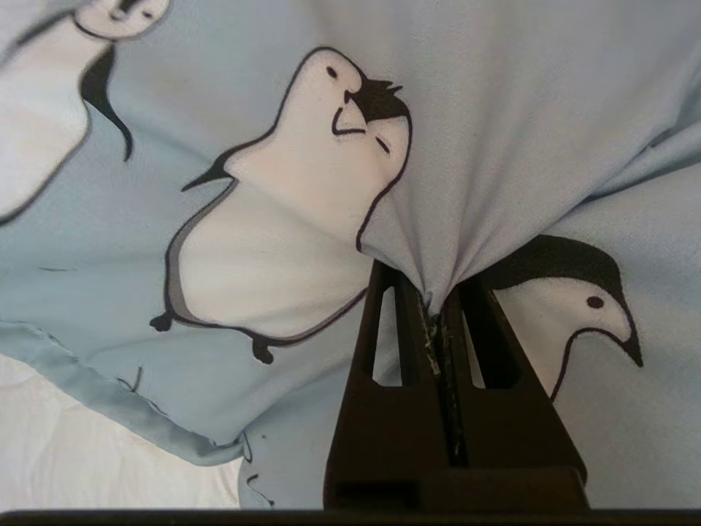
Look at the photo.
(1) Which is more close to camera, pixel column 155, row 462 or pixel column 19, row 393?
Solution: pixel column 155, row 462
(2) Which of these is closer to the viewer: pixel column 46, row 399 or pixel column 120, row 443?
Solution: pixel column 120, row 443
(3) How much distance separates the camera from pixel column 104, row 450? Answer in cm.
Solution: ~77.1 cm
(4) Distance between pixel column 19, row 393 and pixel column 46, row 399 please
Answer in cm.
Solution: ~8.8 cm
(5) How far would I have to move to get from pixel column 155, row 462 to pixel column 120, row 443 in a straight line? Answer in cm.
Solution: ~8.1 cm
